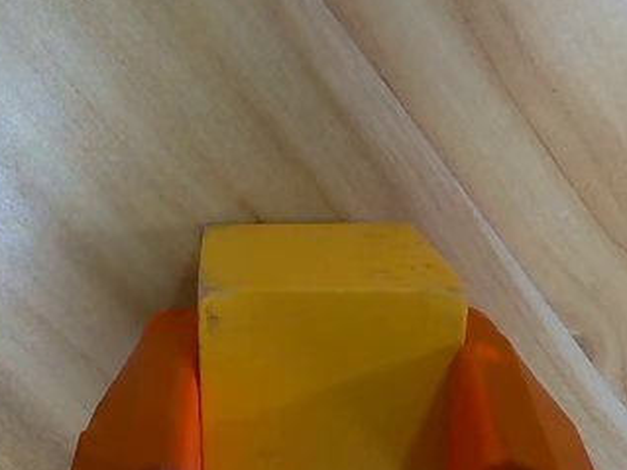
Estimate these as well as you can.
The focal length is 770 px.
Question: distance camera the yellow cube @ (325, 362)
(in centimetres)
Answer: I'd say 12.2 centimetres.

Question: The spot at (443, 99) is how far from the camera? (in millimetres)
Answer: About 153 millimetres.

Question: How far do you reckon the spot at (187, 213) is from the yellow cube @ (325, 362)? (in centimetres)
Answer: approx 4.3 centimetres

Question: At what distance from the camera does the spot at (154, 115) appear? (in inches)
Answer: About 5.5 inches from the camera.

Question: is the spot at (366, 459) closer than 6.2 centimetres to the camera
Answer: no

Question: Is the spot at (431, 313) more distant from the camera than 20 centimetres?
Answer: no

